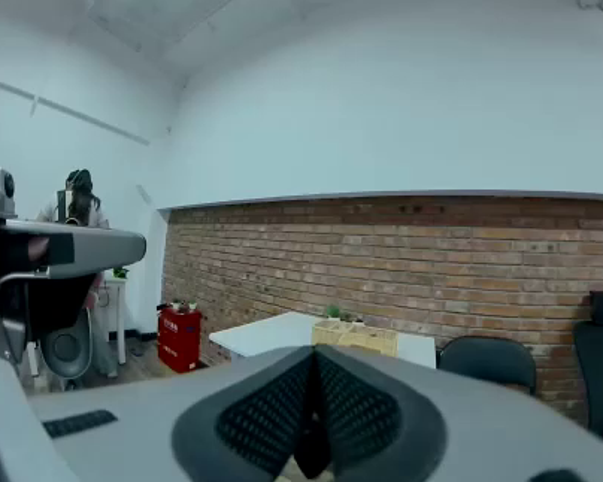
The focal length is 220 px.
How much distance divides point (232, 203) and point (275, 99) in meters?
0.817

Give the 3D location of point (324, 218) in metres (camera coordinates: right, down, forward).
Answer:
(0.133, -0.129, 1.288)

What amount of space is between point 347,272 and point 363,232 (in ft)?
0.764

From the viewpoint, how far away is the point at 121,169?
1.860 metres

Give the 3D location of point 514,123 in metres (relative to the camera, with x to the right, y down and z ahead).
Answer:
(0.956, -0.533, 0.699)

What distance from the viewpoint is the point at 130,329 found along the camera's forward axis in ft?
6.349

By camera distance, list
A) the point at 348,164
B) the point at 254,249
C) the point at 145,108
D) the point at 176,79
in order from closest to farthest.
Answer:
the point at 348,164
the point at 254,249
the point at 145,108
the point at 176,79

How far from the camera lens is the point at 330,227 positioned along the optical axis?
4.137 feet

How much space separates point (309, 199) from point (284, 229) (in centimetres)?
25.0

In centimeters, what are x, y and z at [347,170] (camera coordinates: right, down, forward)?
(22.9, -35.7, 109.5)

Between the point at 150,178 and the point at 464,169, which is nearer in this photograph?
the point at 464,169

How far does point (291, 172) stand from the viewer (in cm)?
126.8

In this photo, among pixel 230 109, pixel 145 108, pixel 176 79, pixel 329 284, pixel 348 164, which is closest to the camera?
pixel 348 164

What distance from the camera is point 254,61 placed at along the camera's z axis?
165.0cm

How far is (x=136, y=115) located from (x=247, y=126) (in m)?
1.482

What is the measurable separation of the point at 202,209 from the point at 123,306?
104.7 centimetres

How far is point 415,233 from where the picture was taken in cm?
102.3

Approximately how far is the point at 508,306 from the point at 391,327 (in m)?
0.559

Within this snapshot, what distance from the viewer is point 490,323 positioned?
0.795 m

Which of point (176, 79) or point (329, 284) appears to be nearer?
point (329, 284)

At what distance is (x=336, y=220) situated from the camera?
1.248 metres

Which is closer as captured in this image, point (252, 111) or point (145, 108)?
point (252, 111)

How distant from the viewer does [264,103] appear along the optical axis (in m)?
1.479
